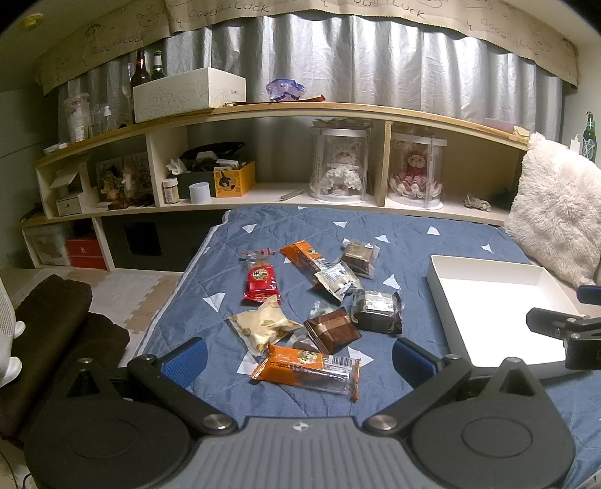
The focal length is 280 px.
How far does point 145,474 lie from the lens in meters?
0.038

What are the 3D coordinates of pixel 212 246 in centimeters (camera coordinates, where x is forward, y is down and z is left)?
(59.6, -6.0, 19.3)

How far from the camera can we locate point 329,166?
2.522 ft

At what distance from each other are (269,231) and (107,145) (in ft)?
3.159

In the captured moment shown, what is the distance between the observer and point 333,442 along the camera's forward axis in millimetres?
54

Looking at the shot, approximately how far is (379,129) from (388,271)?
427 mm

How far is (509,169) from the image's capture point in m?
0.852

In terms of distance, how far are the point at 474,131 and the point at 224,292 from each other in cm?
76.3

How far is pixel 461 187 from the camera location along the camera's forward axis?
931 millimetres

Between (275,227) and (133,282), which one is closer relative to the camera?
(275,227)

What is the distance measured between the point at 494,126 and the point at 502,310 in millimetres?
636

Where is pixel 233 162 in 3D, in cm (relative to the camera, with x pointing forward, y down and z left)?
(80.8, -34.6, 20.4)

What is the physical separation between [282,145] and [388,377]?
2.941 feet

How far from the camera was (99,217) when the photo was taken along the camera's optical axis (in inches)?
34.87

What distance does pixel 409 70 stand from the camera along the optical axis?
2.541 ft

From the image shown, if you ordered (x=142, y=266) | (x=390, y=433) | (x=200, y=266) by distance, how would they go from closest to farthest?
1. (x=390, y=433)
2. (x=200, y=266)
3. (x=142, y=266)

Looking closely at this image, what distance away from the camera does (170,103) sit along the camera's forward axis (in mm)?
616

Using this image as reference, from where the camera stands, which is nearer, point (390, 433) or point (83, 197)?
point (390, 433)

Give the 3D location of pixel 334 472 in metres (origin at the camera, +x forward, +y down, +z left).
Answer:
(0.045, 0.039, -0.007)

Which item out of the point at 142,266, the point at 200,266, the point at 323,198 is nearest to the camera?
the point at 200,266

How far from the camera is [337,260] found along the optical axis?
54.3 centimetres

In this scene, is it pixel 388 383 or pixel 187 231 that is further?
pixel 187 231

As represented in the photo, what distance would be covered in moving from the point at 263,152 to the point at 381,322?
0.828 m
